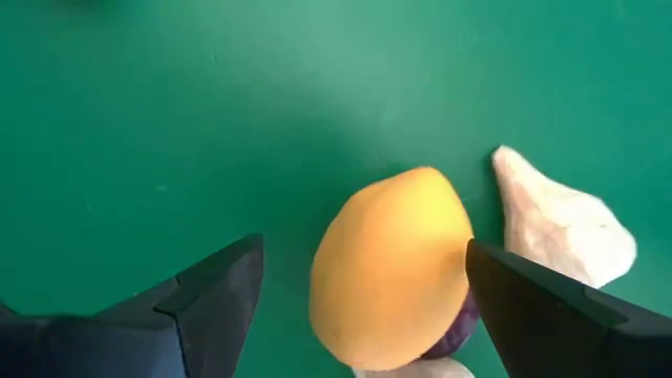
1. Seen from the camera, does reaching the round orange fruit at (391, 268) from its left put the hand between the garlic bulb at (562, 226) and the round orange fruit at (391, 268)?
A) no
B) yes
A) no
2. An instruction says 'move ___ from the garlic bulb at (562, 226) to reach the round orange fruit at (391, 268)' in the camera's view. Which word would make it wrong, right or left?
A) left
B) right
B) right
